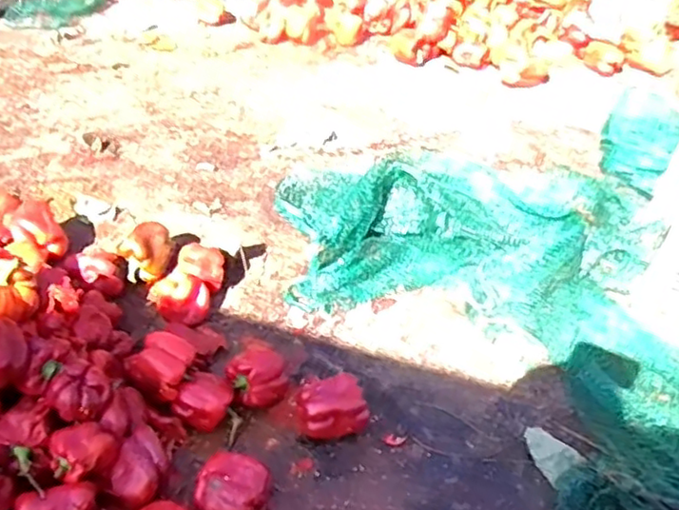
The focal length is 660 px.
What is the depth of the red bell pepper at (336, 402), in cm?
86.3
